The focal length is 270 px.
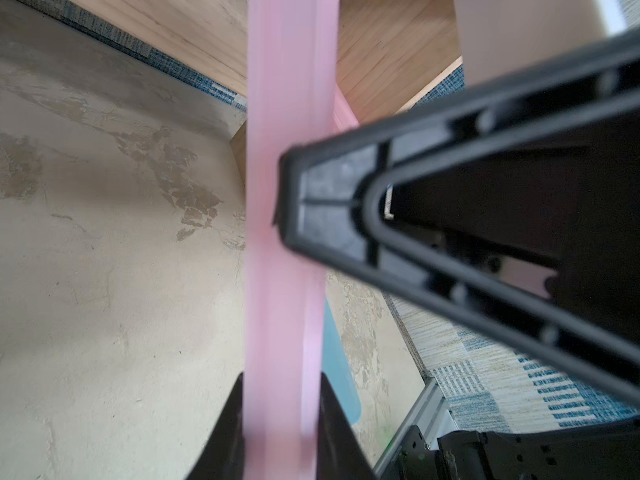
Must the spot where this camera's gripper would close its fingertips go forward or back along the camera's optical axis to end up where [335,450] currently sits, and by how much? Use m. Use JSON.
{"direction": "back", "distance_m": 0.029}

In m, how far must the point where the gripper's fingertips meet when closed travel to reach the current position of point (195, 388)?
0.231

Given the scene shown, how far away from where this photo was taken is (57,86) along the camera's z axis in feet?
0.982

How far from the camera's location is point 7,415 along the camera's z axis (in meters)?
0.163

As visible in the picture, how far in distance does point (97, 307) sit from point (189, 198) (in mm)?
192

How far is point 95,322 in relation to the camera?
0.737ft

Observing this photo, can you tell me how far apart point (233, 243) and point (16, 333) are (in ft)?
0.839

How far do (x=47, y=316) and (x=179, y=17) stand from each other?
247 millimetres

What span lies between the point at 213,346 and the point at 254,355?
0.282 metres

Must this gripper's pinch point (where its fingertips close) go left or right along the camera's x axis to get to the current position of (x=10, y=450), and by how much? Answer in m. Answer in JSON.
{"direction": "left", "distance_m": 0.198}

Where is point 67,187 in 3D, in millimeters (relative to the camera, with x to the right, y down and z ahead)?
(-275, -53, 255)

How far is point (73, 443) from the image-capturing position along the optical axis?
7.21 inches

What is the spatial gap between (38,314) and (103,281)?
0.181ft

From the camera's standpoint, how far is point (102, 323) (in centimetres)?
22.9

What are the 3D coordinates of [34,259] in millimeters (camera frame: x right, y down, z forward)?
(-258, 16, 209)

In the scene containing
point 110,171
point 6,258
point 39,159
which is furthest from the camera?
point 110,171

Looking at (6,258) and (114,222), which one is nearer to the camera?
(6,258)

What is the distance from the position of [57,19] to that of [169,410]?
1.806 feet

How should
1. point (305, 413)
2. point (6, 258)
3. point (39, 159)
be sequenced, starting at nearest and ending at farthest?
point (305, 413), point (6, 258), point (39, 159)

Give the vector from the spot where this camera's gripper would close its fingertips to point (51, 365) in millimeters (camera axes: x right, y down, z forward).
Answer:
(-203, 47, 95)

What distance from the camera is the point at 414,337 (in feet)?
2.575

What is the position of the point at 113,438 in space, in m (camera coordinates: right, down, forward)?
(-0.170, 0.153, 0.203)

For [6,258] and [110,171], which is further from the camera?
[110,171]

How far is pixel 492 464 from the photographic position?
38.8 cm

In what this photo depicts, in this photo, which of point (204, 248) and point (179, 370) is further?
point (204, 248)

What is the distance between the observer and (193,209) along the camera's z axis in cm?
37.8

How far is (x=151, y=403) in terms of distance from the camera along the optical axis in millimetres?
233
